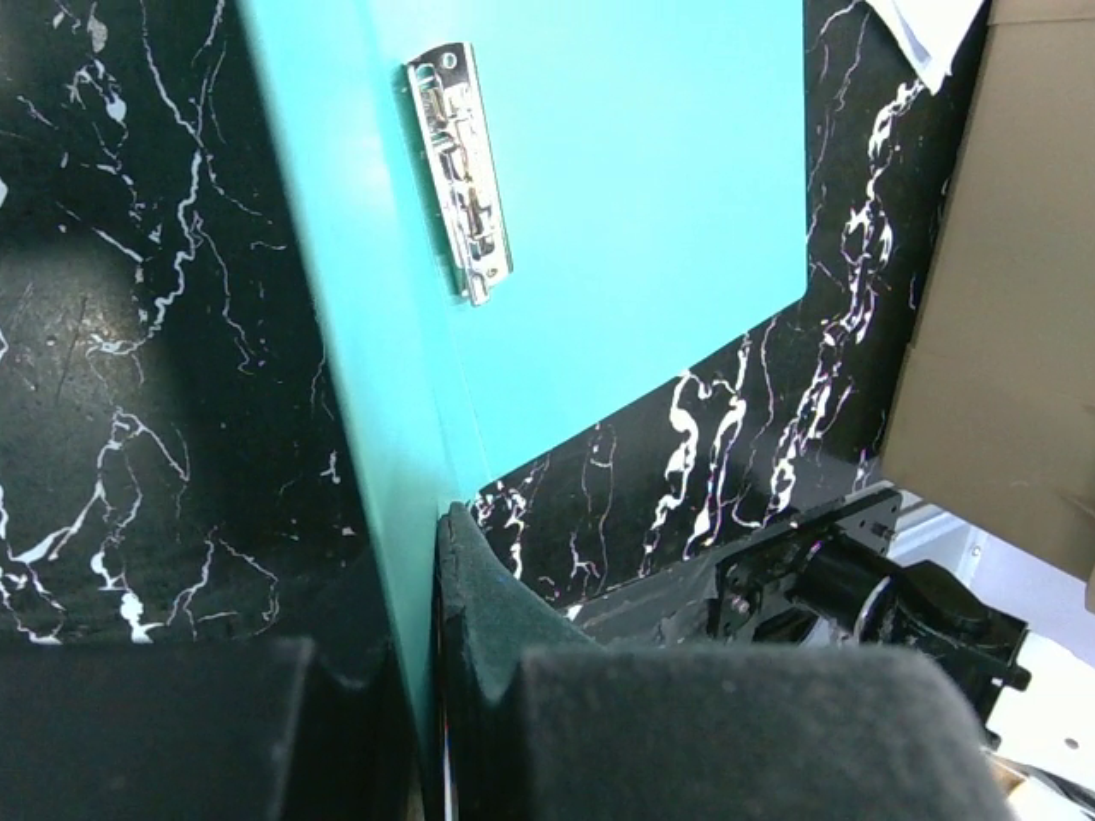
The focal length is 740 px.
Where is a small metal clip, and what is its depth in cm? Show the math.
Pixel: (440, 69)
Edge pixels: (436, 46), (485, 301)
Size in pixels = √((485 - 436)² + (301 - 46)²) = 260 px
Actual size ≈ 10.4 cm
Depth = focal length · actual size / size in pixels = 740 · 10.4 / 260 = 29.6 cm
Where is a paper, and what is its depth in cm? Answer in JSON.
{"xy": [924, 38], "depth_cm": 41.3}
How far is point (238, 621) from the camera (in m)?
0.335
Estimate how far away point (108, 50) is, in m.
0.231
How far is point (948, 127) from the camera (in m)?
0.456
